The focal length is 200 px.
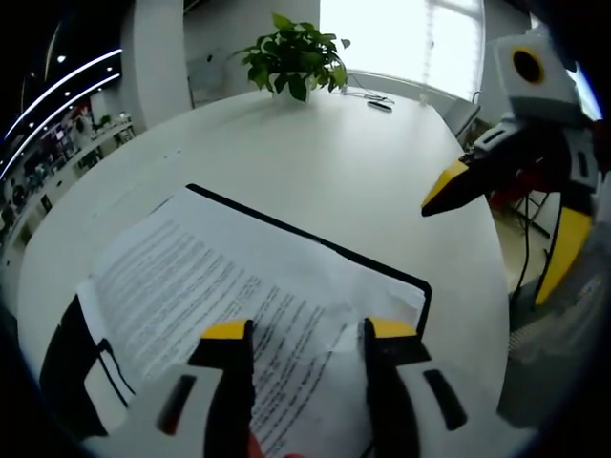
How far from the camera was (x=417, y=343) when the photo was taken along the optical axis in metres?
0.068

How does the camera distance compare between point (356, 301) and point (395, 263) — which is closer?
point (356, 301)

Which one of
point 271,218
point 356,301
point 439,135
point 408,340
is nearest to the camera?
point 408,340

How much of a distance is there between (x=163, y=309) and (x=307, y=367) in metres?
0.116

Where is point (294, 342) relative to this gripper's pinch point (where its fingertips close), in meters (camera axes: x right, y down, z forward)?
(-0.012, 0.012, -0.005)

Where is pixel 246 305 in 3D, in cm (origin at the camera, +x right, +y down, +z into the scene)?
(-4.2, 5.3, 12.8)

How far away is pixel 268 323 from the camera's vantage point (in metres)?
0.119

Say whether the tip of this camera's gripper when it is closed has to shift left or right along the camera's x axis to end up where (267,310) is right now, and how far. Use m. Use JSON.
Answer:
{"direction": "left", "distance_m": 0.030}

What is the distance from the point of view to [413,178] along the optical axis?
0.888 feet

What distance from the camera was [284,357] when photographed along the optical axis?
10.4 centimetres

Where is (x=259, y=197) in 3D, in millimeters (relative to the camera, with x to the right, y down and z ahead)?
(-57, -38, 229)

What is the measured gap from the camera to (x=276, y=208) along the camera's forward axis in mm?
215

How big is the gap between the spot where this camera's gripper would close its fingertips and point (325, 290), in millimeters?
26

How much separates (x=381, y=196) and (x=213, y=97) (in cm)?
326.4

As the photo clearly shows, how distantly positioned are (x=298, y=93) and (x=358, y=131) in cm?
26.9

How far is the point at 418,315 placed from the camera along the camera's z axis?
12.1 centimetres

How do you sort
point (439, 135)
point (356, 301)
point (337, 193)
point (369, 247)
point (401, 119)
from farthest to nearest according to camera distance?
point (401, 119) → point (439, 135) → point (337, 193) → point (369, 247) → point (356, 301)

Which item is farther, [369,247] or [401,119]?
[401,119]

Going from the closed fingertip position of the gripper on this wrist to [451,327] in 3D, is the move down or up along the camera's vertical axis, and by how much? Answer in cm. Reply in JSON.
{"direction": "down", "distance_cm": 2.2}

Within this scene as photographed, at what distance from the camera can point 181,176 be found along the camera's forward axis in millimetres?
271

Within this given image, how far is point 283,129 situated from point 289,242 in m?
0.340

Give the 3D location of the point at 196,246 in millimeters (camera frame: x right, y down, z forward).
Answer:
(-103, 16, 165)

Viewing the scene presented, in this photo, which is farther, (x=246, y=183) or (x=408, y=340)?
(x=246, y=183)

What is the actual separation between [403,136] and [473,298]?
41.4cm

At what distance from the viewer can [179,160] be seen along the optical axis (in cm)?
31.9

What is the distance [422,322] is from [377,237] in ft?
0.302

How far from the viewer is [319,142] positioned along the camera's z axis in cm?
34.8
